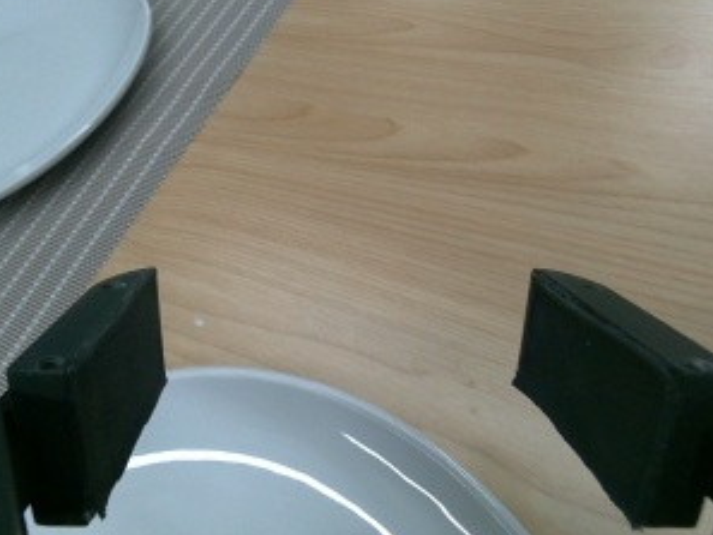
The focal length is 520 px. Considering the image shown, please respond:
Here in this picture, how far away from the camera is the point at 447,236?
0.19 metres

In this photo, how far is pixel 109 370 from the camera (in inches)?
2.75

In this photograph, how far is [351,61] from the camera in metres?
0.24

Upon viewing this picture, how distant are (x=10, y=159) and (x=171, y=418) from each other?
191mm

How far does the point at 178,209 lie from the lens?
0.21 metres

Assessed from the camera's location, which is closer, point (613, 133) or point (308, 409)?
point (308, 409)

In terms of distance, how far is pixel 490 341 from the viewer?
0.17 metres

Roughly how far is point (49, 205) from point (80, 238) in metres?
0.03

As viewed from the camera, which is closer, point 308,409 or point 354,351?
point 308,409

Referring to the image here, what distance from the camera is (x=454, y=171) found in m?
0.20

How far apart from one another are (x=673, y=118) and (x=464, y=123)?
0.07 metres

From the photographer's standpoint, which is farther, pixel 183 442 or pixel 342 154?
pixel 342 154

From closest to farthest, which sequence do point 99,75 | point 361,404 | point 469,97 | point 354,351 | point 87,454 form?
point 87,454 < point 361,404 < point 354,351 < point 469,97 < point 99,75

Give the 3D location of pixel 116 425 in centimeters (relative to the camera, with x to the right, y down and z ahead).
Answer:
(-3.5, 2.3, 7.2)

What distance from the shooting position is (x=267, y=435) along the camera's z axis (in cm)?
13.9

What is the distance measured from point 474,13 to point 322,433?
0.669 ft

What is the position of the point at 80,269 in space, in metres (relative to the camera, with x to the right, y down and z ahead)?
(-0.115, 0.001, 0.206)

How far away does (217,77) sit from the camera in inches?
10.02

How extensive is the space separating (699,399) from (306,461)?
0.10 metres

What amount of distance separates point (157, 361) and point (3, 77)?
0.30m

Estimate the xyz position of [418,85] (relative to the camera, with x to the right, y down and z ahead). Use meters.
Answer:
(0.026, -0.078, 0.228)

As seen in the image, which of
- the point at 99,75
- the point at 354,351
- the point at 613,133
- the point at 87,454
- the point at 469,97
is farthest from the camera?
the point at 99,75

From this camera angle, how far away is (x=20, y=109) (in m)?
0.27
